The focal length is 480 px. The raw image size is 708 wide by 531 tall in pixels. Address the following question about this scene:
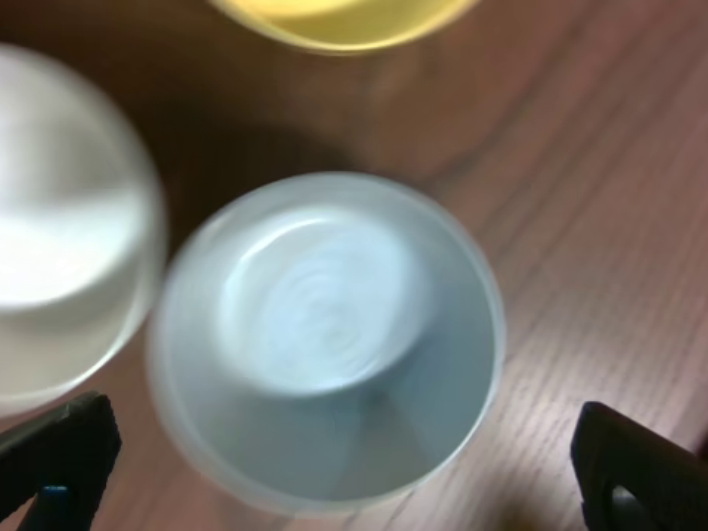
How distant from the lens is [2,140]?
0.186 metres

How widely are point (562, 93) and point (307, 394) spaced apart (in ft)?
0.556

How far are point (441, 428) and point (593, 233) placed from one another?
0.358 ft

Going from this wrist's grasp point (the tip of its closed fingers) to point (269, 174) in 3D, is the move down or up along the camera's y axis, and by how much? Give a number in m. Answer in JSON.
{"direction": "up", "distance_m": 0.072}

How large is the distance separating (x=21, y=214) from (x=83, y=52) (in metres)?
0.070

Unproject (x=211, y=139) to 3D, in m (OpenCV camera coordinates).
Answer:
(-0.058, -0.052, 0.194)

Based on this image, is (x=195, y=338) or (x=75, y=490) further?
(x=195, y=338)

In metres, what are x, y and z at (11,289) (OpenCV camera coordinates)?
(-0.143, 0.010, 0.193)

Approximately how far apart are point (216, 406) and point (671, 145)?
226 millimetres

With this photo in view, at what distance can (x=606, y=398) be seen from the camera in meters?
0.223

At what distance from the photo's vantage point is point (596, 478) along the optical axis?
0.089 m

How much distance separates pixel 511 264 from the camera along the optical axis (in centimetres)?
21.1

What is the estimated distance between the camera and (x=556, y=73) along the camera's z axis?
0.667 ft

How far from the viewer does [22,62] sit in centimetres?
18.3

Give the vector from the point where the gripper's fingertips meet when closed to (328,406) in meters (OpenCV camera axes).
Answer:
(-0.008, 0.027, 0.113)

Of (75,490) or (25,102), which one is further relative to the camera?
(25,102)

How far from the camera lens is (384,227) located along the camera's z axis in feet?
0.668

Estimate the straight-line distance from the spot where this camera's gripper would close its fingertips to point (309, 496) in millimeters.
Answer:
95

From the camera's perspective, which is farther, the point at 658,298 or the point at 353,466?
the point at 658,298

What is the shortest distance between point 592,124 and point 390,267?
10.6 centimetres

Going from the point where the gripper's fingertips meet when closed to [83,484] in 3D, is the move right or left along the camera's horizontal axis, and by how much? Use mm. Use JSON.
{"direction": "left", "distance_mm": 45}

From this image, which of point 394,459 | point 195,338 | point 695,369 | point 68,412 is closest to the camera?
point 68,412

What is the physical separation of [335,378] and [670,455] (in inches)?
5.92

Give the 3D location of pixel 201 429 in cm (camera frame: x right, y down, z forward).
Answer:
(-6.0, 6.5, 18.7)

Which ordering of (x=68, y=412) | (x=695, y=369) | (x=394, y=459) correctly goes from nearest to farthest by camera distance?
(x=68, y=412) < (x=394, y=459) < (x=695, y=369)

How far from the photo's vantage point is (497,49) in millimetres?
200

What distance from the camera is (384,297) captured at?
20.8 cm
